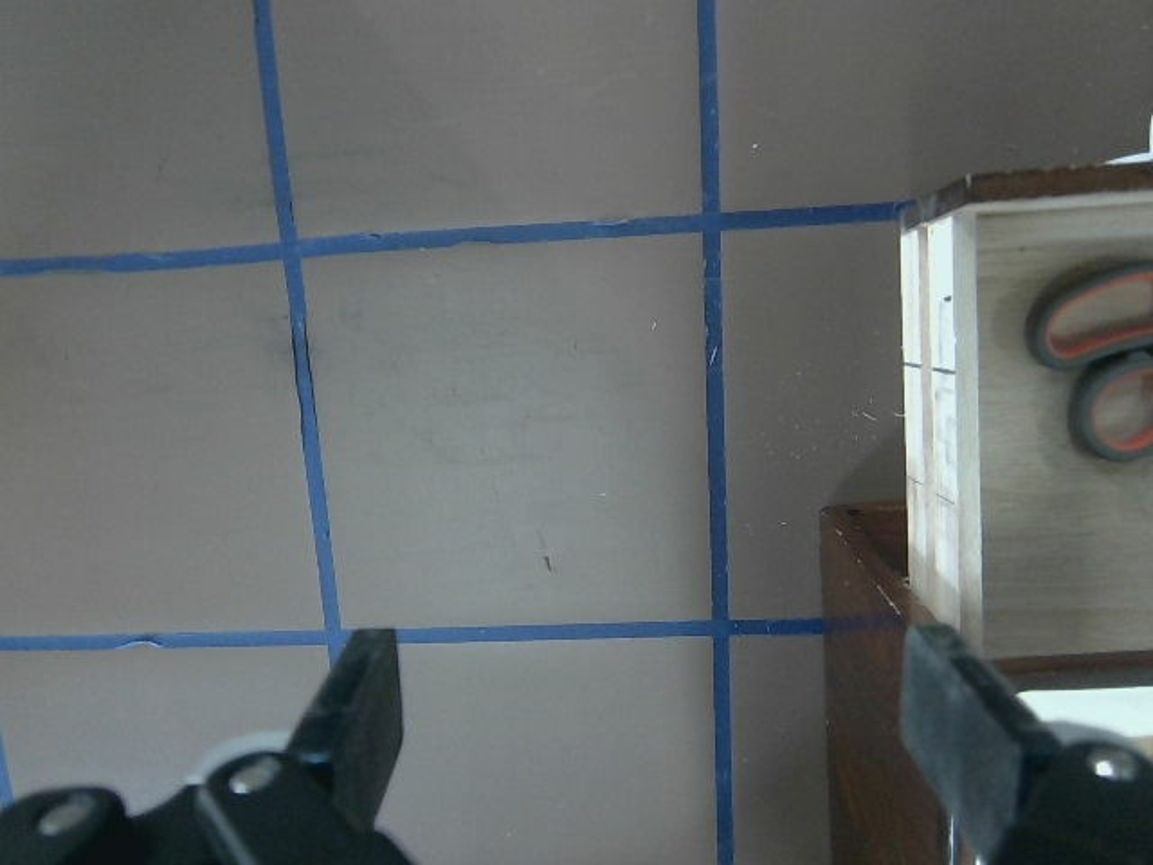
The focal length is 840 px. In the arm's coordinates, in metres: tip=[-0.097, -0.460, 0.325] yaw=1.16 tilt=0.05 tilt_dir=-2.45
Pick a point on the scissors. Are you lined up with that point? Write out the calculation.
Scissors: at (1090, 325)
Where the gripper would land: (649, 393)
Gap right in the image ≈ 0.178 m
Gap up in the image ≈ 0.043 m
Image right, in the arm's axes = (cos(yaw), sin(yaw)) = (cos(1.16), sin(1.16)) = (0.399, 0.917)
Image up, in the arm's axes = (-sin(yaw), cos(yaw)) = (-0.917, 0.399)
Move = gap right · image right + gap up · image up = 0.178 · (0.399, 0.917) + 0.043 · (-0.917, 0.399) = (0.032, 0.180) m
Target = tip + move = (-0.097, -0.460) + (0.032, 0.180) = (-0.065, -0.280) m
Length of the move = √(0.032² + 0.180²) = 0.183 m
Lined up (within 0.02 m)? 0.183 ≥ 0.02, so no
